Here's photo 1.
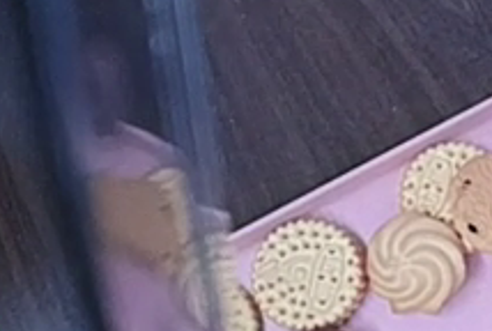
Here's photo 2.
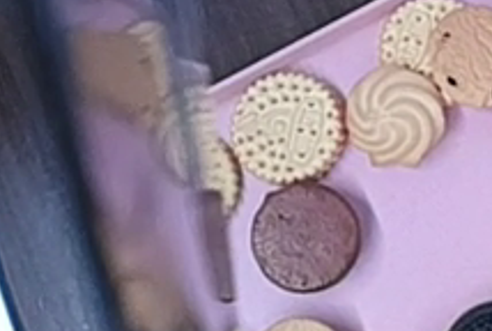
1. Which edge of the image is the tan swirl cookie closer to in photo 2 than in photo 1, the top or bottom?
top
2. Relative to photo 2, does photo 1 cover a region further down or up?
up
